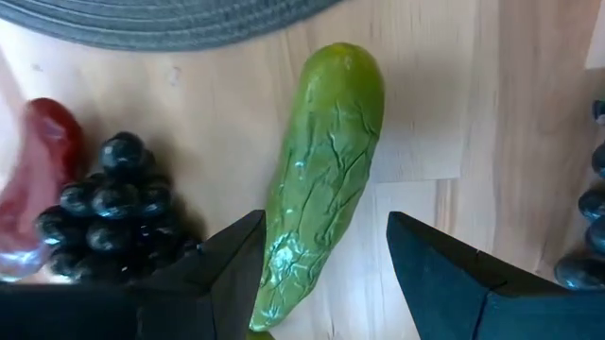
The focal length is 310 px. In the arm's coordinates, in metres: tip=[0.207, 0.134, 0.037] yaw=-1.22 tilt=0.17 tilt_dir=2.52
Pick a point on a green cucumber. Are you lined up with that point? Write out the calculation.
Green cucumber: at (321, 190)
Going straight down, the gripper lands at: (334, 208)
Error right in the picture ≈ -0.005 m
Error up in the picture ≈ 0.008 m
Picture right, in the arm's axes = (cos(yaw), sin(yaw)) = (cos(-1.22), sin(-1.22)) = (0.344, -0.939)
Picture up, in the arm's axes = (-sin(yaw), cos(yaw)) = (0.939, 0.344)
Move = error right × picture right + error up × picture up = -0.005 × (0.344, -0.939) + 0.008 × (0.939, 0.344) = (0.006, 0.007) m
Target = tip + move = (0.207, 0.134) + (0.006, 0.007) = (0.213, 0.141) m
Length of the move = √(0.006² + 0.007²) = 0.009 m
Lined up (within 0.02 m)? 0.009 < 0.02, so yes
